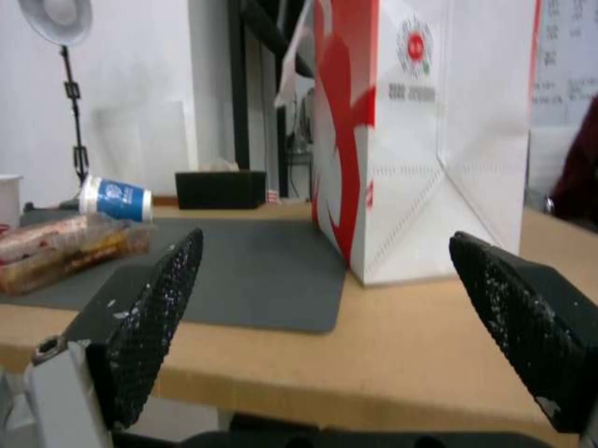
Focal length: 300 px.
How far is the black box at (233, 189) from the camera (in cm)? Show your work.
Real size ≈ 23.9 cm
Opposite edges: (177, 189), (265, 189)
Apparent size = 265 - 177 = 88 px
Depth = focal length · real size / apparent size = 300 · 23.9 / 88 = 81.5 cm
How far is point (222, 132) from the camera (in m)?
1.059
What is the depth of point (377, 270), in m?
0.345
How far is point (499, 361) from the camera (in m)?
0.223
